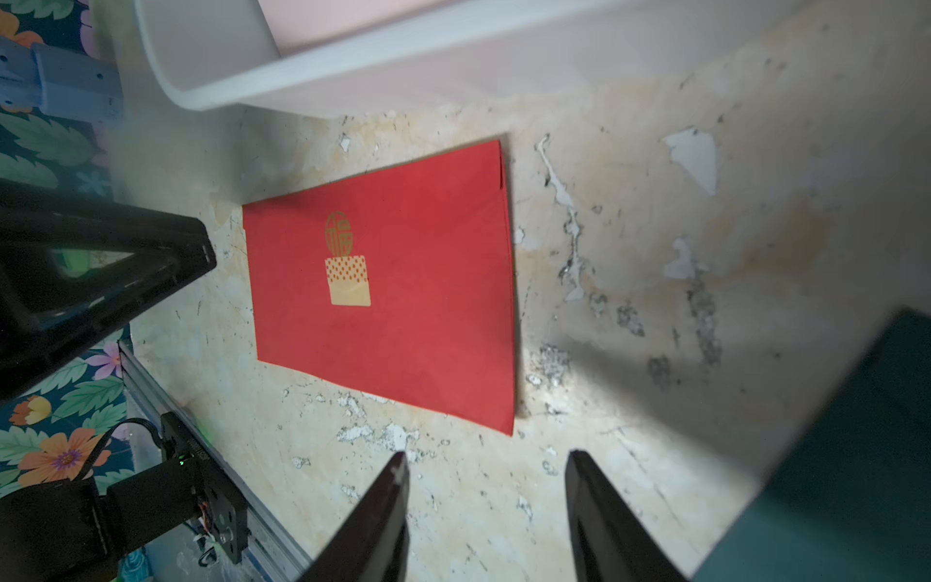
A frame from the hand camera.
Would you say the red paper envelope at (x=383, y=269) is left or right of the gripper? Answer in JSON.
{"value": "left"}
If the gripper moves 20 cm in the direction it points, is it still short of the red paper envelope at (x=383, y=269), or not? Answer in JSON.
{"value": false}
